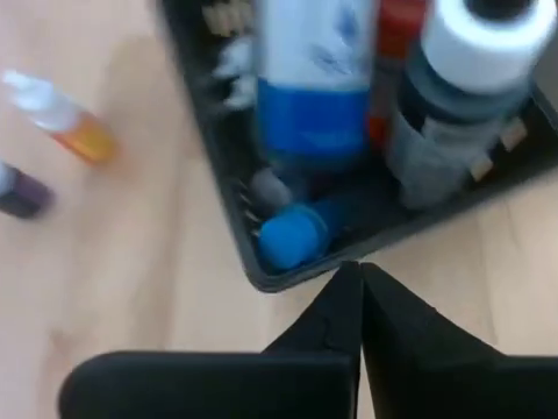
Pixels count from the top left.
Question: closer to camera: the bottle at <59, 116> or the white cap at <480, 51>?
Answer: The nearer one is the white cap.

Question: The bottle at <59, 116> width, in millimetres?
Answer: I'd say 16 mm.

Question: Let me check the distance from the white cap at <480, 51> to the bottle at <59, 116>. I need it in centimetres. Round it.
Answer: About 16 cm apart.

